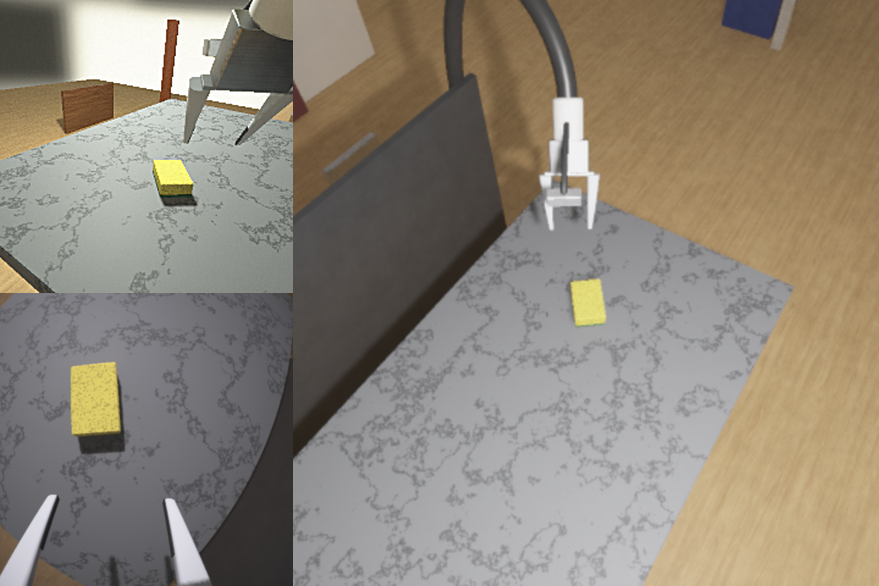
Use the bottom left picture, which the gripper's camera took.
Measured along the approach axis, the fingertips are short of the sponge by 0.148 m.
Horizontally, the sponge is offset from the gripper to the left.
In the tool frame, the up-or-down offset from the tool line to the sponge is 0.022 m up.
